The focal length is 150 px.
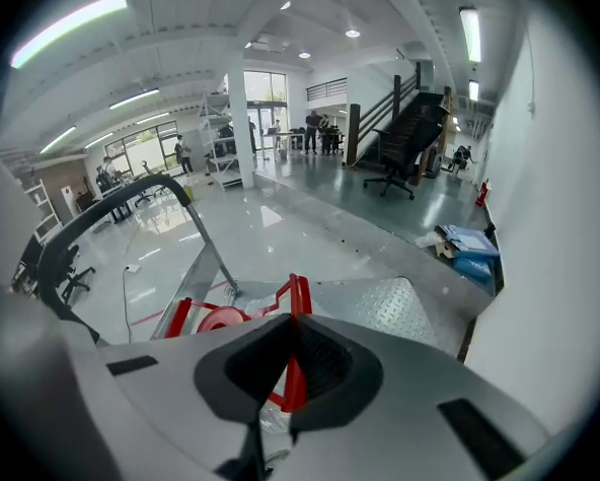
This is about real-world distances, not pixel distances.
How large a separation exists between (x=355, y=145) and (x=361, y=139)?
0.290m

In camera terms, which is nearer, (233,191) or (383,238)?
(383,238)

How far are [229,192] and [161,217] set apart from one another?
1.352 meters

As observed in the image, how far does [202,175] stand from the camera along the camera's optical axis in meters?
4.778

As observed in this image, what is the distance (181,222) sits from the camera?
6.157 feet

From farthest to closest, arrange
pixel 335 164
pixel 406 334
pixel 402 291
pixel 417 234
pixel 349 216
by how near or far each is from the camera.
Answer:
1. pixel 335 164
2. pixel 349 216
3. pixel 417 234
4. pixel 402 291
5. pixel 406 334

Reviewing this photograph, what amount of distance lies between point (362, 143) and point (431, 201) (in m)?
2.135

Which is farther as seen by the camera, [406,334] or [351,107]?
[351,107]

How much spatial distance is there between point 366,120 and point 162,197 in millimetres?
5276

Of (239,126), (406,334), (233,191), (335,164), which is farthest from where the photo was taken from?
(335,164)

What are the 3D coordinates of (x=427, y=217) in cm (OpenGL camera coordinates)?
(125.1, 22.2, -125.8)

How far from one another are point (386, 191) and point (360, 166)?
1513 millimetres

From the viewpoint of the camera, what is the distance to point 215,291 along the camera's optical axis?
0.965m

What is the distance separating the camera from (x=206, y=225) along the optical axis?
5.796 ft

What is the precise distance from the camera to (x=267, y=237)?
1536mm

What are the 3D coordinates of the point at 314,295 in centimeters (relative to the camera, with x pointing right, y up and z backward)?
(7.7, -28.6, -76.5)

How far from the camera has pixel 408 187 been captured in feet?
6.664

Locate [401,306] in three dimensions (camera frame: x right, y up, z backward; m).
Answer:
(0.526, -0.341, -0.674)

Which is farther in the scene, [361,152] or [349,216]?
[361,152]

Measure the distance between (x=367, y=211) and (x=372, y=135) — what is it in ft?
9.708

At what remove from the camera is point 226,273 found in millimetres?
686

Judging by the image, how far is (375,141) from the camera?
3.092 metres

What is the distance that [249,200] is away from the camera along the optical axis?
7.844 feet
